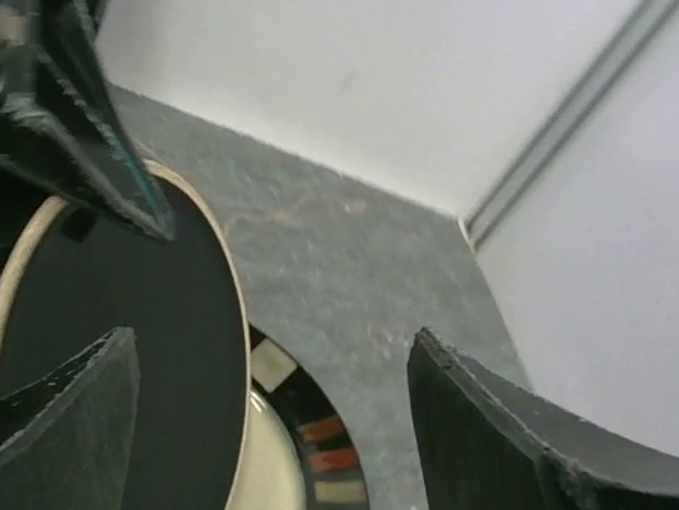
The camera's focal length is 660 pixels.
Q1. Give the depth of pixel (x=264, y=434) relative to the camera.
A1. about 36.4 centimetres

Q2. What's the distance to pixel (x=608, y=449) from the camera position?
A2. about 8.2 centimetres

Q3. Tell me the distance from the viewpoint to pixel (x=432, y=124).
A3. about 68.6 centimetres

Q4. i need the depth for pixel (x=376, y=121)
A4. about 67.5 centimetres

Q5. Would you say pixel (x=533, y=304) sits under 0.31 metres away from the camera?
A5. no

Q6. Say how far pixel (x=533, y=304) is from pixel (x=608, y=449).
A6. about 59.4 centimetres

